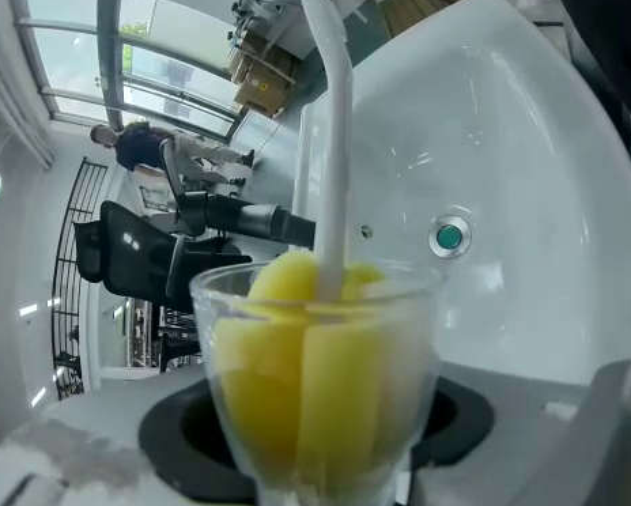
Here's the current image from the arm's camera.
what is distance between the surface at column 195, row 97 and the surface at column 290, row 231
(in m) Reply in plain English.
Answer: Straight-line distance, the surface at column 195, row 97 to the surface at column 290, row 231: 3.921 m.
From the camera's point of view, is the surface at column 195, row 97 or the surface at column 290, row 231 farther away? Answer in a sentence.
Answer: For the surface at column 290, row 231 versus the surface at column 195, row 97, the deeper object is the surface at column 195, row 97.
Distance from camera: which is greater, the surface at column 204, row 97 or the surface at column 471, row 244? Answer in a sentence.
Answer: Of the surface at column 204, row 97 and the surface at column 471, row 244, the more distant from the viewpoint is the surface at column 204, row 97.
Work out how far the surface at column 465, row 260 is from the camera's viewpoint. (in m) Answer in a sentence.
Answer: The range from the camera to the surface at column 465, row 260 is 0.230 m.
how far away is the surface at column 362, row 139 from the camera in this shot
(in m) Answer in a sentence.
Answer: The surface at column 362, row 139 sits 0.279 m from the camera.
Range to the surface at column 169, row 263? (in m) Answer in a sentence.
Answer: The depth of the surface at column 169, row 263 is 0.801 m.
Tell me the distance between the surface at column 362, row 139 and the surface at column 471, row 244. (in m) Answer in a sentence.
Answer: Going straight from the surface at column 362, row 139 to the surface at column 471, row 244 covers 0.213 m.
